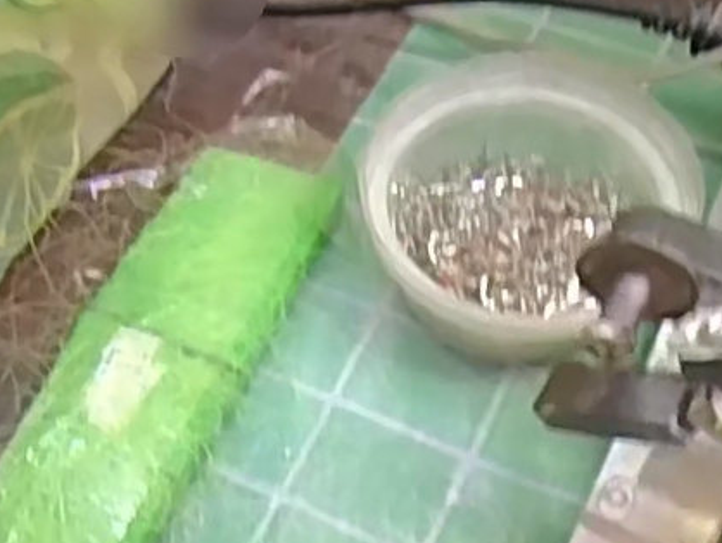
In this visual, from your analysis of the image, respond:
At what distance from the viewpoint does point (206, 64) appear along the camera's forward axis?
440 millimetres

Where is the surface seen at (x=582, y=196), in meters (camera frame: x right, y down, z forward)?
(0.071, -0.024, 0.359)

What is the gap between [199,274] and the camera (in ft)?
1.193

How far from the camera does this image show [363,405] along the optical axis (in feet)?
1.150

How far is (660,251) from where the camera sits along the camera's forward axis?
220 mm

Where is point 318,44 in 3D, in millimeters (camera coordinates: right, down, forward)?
(-18, -92, 447)

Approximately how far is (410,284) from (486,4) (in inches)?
6.84

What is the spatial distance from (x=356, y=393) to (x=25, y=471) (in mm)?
110

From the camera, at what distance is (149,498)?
12.39 inches

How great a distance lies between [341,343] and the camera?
0.363 metres

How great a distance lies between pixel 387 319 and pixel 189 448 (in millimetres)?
85

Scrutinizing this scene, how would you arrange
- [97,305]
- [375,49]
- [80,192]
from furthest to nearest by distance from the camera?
1. [375,49]
2. [80,192]
3. [97,305]

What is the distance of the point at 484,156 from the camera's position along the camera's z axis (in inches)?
14.93

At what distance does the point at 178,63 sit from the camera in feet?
1.435

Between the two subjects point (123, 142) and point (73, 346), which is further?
point (123, 142)

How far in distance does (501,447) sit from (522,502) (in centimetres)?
2.0

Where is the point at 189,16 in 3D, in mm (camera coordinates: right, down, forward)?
(-71, -105, 446)

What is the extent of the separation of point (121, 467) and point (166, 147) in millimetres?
138

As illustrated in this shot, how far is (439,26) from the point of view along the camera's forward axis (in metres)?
0.449

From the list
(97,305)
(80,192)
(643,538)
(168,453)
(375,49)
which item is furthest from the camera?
(375,49)

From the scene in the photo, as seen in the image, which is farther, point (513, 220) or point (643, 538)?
point (513, 220)

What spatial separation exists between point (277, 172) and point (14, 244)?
3.81 inches

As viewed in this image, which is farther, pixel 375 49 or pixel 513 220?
pixel 375 49
